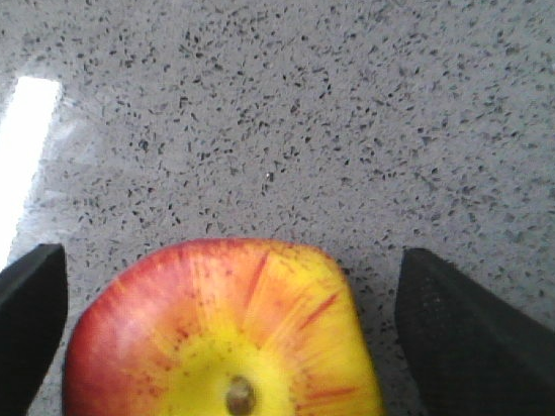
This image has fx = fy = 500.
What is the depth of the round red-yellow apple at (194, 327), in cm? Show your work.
Actual size: about 5.5 cm
Endpoints: (76, 327), (359, 327)
Size in pixels = 359 - 76 = 283 px
Depth = focal length * actual size / size in pixels = 500 * 5.5 / 283 = 9.7 cm
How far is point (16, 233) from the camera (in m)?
0.162
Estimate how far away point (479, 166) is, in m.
0.166
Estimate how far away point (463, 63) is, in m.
0.175
